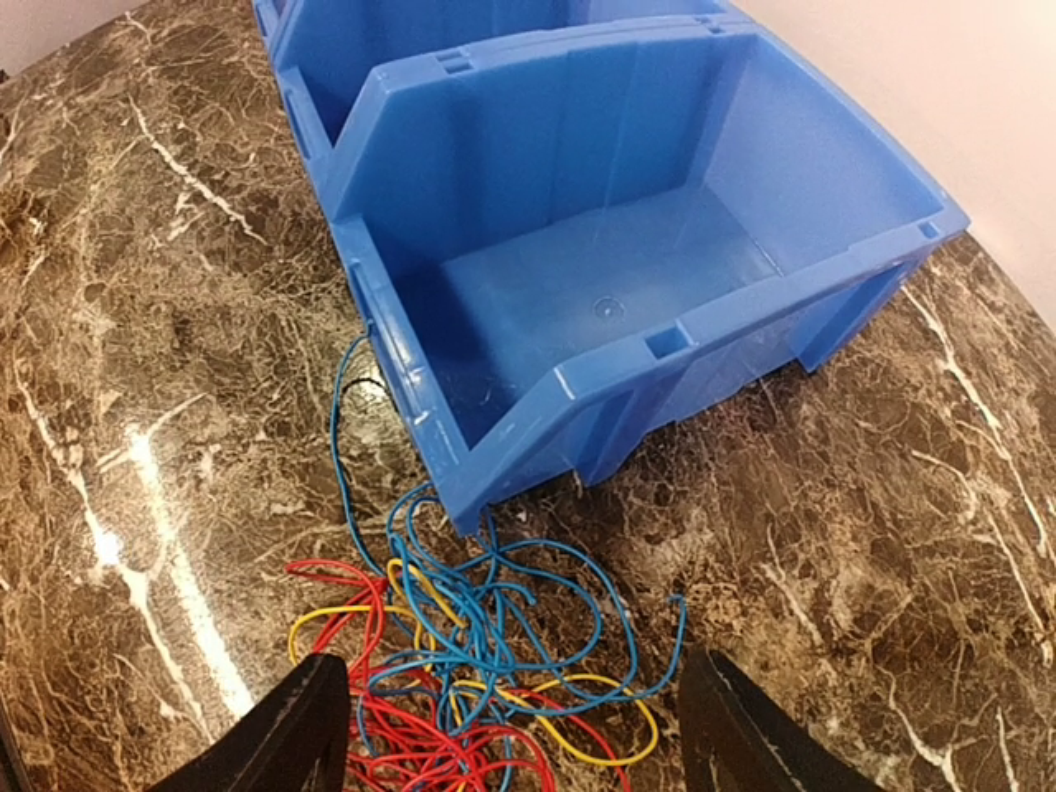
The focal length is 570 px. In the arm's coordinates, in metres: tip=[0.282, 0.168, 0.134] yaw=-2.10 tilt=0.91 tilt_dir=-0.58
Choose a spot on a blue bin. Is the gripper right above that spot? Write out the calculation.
Blue bin: pixel (599, 223)
Where the gripper would land: (495, 672)
Error right in the image ≈ 0.056 m
Error up in the image ≈ 0.226 m
Image right, in the arm's axes = (cos(yaw), sin(yaw)) = (cos(-2.10), sin(-2.10)) = (-0.505, -0.863)
Image up, in the arm's axes = (-sin(yaw), cos(yaw)) = (0.863, -0.505)
Move = error right × image right + error up × image up = 0.056 × (-0.505, -0.863) + 0.226 × (0.863, -0.505) = (0.167, -0.162) m
New position = tip + move = (0.282, 0.168) + (0.167, -0.162) = (0.449, 0.006) m
Distance to move = √(0.167² + (-0.162)²) = 0.233 m
Lined up (within 0.02 m)? 0.233 ≥ 0.02, so no
